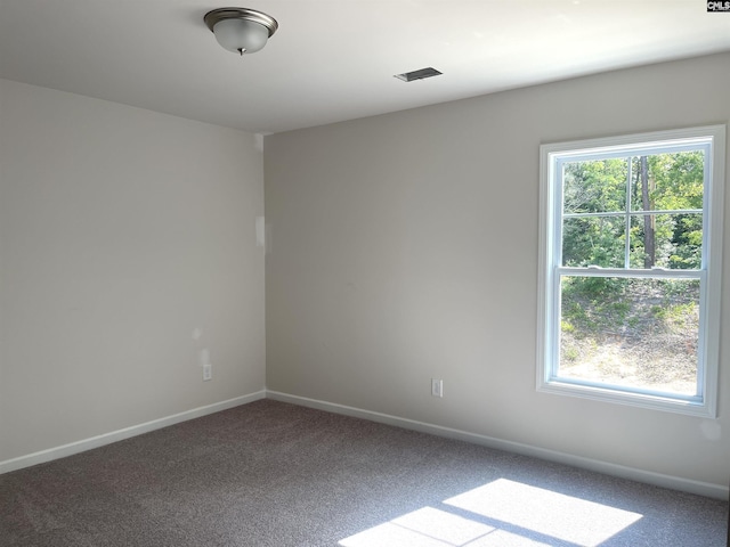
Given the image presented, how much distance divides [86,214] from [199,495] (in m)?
2.05

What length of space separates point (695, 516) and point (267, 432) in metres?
2.77

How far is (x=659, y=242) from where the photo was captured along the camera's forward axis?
3.13 metres

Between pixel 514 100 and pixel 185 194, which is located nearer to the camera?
pixel 514 100

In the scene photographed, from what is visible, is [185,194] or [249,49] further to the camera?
[185,194]

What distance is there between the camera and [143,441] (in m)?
3.82

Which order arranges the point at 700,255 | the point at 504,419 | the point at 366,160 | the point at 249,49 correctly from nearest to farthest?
1. the point at 249,49
2. the point at 700,255
3. the point at 504,419
4. the point at 366,160

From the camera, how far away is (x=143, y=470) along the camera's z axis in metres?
3.32

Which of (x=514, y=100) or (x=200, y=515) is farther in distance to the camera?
(x=514, y=100)

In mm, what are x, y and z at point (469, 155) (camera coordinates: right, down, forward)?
(738, -835, 3723)

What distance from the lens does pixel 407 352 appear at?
4.08 meters

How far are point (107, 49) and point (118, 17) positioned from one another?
44 cm

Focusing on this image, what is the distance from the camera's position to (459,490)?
304 centimetres

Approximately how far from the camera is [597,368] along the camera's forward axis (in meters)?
3.36

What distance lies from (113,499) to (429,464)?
6.16 feet

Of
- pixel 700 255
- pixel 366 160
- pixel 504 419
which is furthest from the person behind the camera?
pixel 366 160

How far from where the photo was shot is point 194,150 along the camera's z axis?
436cm

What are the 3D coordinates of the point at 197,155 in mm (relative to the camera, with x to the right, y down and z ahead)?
(-1391, -983, 4383)

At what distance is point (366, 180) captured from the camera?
428 centimetres

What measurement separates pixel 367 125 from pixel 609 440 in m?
2.85

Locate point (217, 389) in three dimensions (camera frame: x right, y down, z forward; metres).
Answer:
(-1.28, 1.01, 4.57)

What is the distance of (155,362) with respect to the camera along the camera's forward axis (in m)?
4.10

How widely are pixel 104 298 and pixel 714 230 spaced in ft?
12.8
